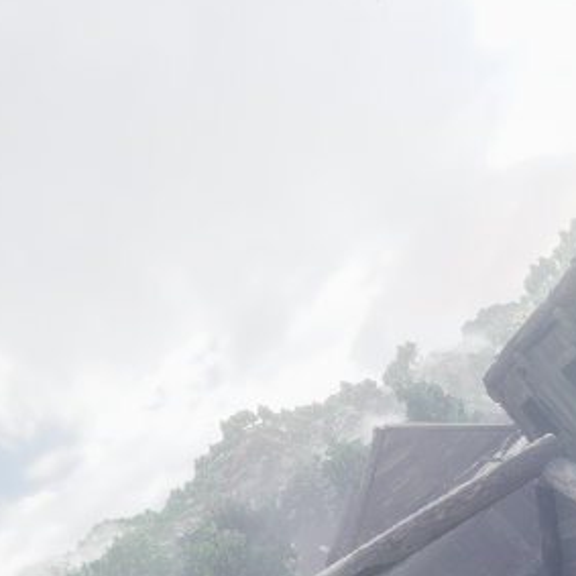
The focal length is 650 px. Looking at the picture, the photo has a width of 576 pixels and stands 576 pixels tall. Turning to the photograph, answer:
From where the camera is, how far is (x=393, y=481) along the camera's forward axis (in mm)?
23831

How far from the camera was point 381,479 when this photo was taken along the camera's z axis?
939 inches

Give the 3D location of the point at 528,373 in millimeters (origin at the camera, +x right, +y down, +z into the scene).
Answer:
(5077, 1797, 13896)

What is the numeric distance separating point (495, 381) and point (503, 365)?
87 cm

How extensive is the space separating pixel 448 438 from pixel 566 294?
1448 centimetres

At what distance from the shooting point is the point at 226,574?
38.9m

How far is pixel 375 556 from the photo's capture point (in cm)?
954

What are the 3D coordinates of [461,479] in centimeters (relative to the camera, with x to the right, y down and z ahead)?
(623, 687, 2377)

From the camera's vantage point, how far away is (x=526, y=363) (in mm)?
13660

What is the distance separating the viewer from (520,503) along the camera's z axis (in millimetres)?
23412

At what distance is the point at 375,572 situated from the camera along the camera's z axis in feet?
31.6

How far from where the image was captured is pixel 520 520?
75.8ft

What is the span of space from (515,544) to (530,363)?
955cm

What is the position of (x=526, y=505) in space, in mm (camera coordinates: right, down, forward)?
(8415, 7674, 23386)

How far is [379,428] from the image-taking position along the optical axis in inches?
969

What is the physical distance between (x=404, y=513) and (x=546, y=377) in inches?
463

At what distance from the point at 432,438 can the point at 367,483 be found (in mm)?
3048

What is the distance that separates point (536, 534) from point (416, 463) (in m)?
4.56
